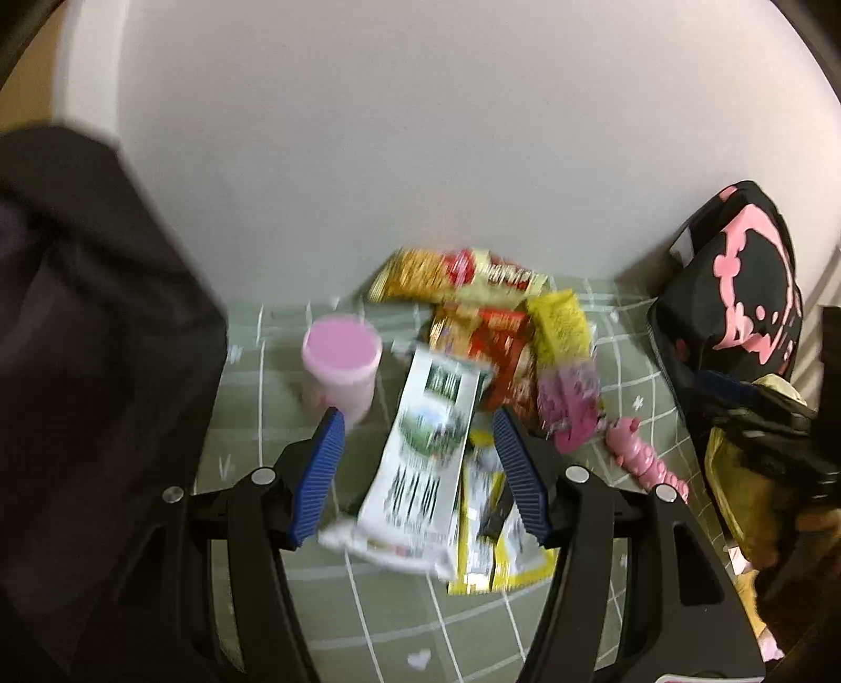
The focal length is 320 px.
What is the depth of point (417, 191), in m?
0.221
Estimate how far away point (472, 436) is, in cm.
22.4
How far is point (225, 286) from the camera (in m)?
0.244
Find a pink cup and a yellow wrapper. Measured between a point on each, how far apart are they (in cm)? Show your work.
Pink cup: pixel (342, 363), depth ~ 18.2 cm
Yellow wrapper: pixel (500, 557), depth ~ 17.3 cm
Difference in the image plane ~ 16.4 cm
Depth difference = 18.2 - 17.3 = 0.9 cm
Straight-line distance = sqrt(difference in the image plane**2 + depth difference**2) = sqrt(16.4**2 + 0.9**2) = 16.4 cm
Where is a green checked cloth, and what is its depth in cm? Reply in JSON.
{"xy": [316, 594], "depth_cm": 13.8}
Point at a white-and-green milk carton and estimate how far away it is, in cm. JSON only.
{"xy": [426, 457], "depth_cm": 18.7}
